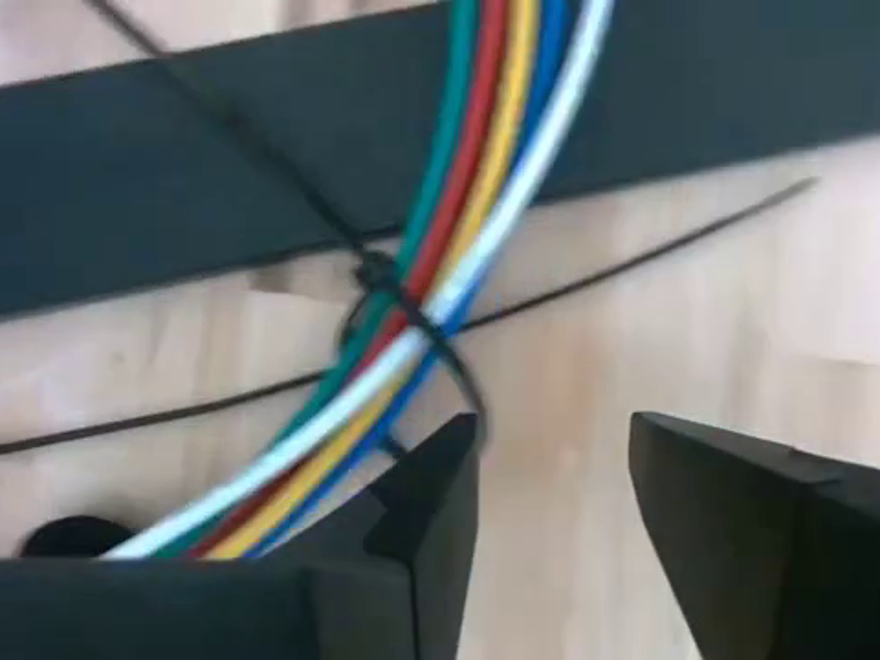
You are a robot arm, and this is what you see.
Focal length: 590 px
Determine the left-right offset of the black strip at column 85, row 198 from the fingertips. Left 10.8 centimeters.
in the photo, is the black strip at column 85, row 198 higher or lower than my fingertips Higher.
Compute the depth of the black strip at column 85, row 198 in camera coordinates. 13.9 centimeters.
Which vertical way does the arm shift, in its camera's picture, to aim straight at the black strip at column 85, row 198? Up.
